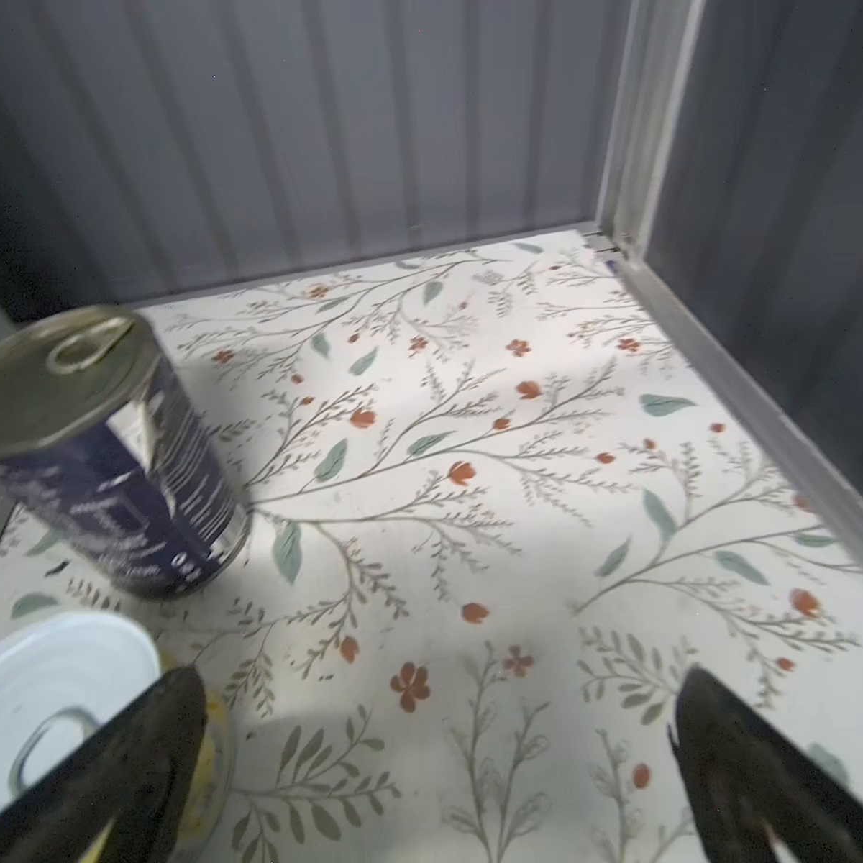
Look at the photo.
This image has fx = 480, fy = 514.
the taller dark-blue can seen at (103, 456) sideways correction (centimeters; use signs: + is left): +11.7
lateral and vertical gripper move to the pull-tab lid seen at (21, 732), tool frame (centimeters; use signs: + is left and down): +12.5, +5.7
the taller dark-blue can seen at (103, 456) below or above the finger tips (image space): above
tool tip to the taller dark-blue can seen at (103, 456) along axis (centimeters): 8.8
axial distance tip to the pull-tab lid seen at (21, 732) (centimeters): 3.0
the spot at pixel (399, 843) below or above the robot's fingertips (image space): below
